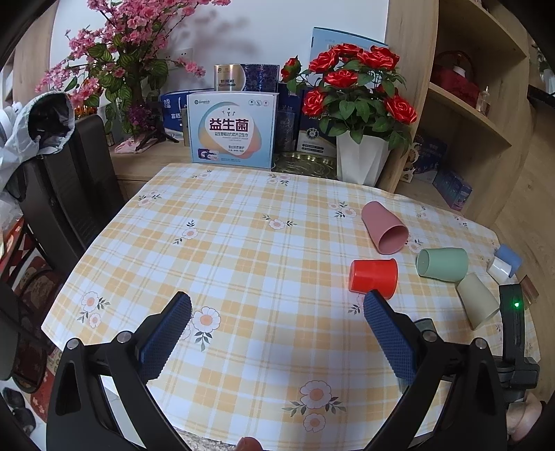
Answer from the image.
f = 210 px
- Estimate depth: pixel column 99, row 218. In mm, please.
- 527 millimetres
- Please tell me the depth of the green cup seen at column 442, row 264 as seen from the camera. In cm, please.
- 30.6 centimetres
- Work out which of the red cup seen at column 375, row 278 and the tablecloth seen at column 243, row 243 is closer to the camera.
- The red cup
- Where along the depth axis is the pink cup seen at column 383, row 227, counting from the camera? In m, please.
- 0.352 metres
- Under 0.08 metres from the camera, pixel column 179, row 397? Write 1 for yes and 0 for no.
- 0
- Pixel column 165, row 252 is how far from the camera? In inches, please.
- 13.3 inches
